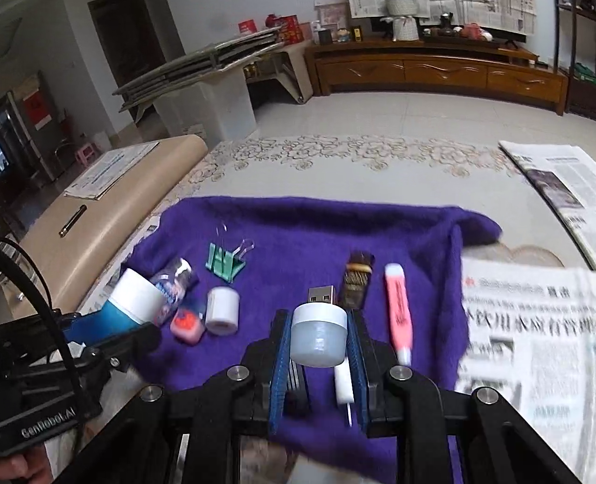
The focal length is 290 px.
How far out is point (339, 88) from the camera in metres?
1.90

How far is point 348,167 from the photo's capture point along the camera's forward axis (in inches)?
15.24

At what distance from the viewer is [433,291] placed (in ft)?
0.72

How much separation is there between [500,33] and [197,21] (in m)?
2.59

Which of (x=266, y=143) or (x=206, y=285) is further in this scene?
(x=266, y=143)

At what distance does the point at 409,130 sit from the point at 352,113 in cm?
41.6

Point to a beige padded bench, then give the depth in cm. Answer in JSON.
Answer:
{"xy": [118, 211], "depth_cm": 40.7}

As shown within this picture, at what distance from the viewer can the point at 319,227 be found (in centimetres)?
29.8

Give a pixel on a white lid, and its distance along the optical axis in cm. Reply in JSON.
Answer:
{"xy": [136, 297], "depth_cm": 15.5}

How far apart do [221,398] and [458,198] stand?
323 millimetres

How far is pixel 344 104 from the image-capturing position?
1.70 m

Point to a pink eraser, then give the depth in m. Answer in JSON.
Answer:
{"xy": [187, 324], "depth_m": 0.237}

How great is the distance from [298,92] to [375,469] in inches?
83.04

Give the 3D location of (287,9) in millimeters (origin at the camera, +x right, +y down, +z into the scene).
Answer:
(-126, -1904, 1789)

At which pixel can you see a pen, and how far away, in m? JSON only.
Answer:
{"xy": [73, 220], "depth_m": 0.415}

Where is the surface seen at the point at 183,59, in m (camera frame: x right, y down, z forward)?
(-0.556, -0.860, 1.085)

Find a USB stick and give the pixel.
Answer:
[320,293]

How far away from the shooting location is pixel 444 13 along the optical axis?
1.24 metres

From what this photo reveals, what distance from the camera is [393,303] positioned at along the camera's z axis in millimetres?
210

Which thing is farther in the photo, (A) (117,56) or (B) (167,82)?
(A) (117,56)

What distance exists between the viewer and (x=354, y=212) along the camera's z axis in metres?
0.27

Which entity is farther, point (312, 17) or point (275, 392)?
point (312, 17)

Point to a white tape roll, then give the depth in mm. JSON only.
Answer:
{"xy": [223, 312], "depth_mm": 229}
